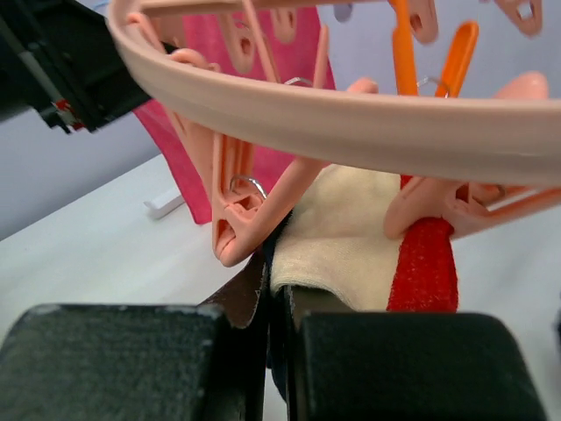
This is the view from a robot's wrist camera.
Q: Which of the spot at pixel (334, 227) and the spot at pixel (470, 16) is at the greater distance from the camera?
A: the spot at pixel (470, 16)
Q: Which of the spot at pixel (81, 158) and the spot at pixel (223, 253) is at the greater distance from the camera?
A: the spot at pixel (81, 158)
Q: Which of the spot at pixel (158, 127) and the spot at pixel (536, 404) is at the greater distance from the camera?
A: the spot at pixel (158, 127)
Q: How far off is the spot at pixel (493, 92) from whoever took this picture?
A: ~18.7 inches
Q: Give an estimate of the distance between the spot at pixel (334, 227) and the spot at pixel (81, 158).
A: ~29.3 inches
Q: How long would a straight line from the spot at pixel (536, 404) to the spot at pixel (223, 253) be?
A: ~4.2 inches
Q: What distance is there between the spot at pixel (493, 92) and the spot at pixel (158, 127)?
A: ~18.7 inches
